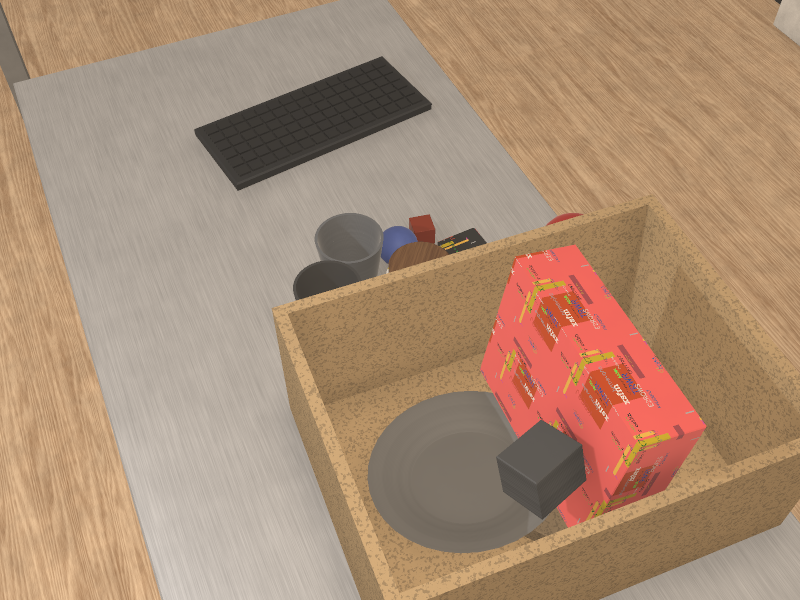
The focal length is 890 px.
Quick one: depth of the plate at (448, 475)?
867 millimeters
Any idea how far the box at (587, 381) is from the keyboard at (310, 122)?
643 millimeters
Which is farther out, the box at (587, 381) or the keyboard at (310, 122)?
The keyboard
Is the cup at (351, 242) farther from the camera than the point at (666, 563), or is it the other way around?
The cup at (351, 242)
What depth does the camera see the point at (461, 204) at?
1134 millimeters
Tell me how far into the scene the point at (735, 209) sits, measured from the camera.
2235 millimeters
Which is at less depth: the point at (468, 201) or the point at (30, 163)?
The point at (468, 201)
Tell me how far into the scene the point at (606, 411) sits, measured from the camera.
696 millimeters
